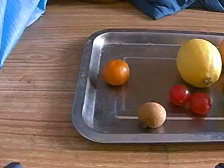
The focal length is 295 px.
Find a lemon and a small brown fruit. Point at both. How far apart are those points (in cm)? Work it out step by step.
Lemon: pixel (199, 62), depth ≈ 32.8 cm
Small brown fruit: pixel (152, 115), depth ≈ 29.8 cm
Gap across the image ≈ 8.2 cm
Depth gap = 32.8 - 29.8 = 3.0 cm
Distance = √(gap across the image² + depth gap²) = √(8.2² + 3.0²) = 8.7 cm
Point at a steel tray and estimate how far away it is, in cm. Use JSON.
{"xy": [104, 125], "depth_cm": 31.2}
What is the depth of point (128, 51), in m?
0.41
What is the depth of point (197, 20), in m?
0.48
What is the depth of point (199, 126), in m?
0.31
